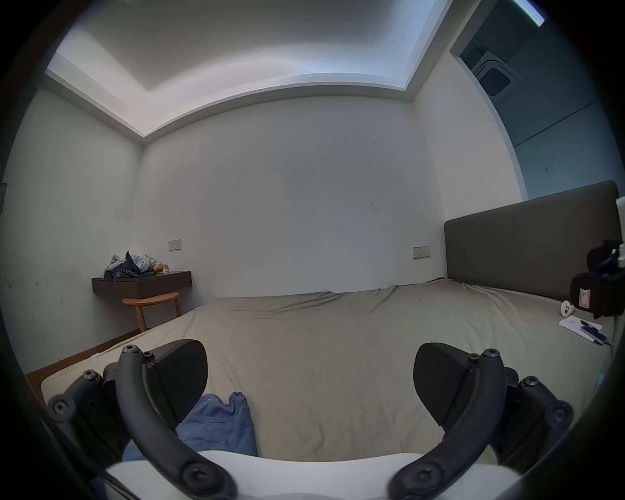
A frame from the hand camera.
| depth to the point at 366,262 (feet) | 5 |
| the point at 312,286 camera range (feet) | 5 |
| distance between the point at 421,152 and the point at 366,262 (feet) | 4 |
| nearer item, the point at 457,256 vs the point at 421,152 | point at 457,256 |
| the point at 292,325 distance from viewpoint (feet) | 3 |
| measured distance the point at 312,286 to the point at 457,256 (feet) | 4 |
